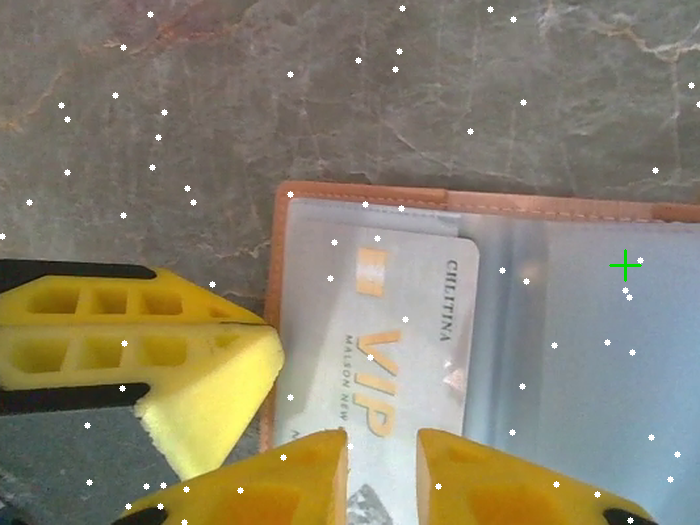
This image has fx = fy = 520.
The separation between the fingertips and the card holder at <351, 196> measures 72 millimetres.
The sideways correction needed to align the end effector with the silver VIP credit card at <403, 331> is 5 millimetres to the right.
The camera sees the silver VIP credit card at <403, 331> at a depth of 126 millimetres.
